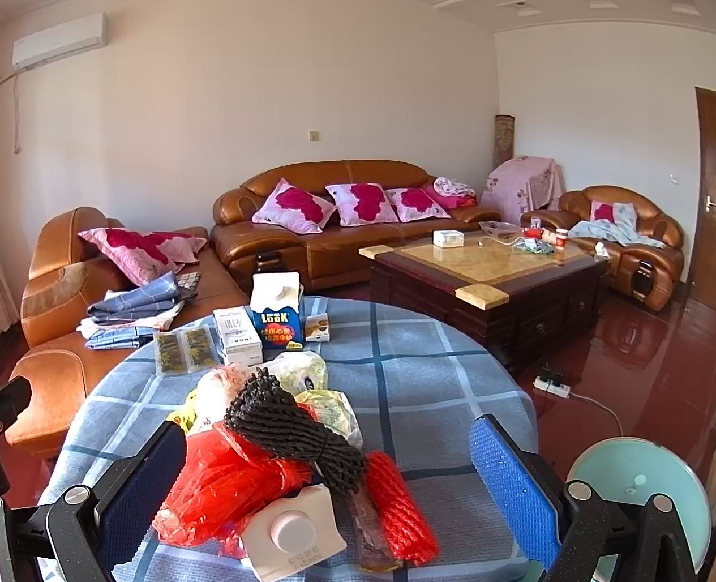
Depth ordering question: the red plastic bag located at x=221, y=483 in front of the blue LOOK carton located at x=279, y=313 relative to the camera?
yes
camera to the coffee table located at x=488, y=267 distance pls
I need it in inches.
54.8 inches
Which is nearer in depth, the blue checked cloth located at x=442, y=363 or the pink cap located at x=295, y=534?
the pink cap
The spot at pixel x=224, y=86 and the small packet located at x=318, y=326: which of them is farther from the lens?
the spot at pixel x=224, y=86
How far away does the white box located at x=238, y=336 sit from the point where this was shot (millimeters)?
475 millimeters
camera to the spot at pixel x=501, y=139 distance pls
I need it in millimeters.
3828 millimeters
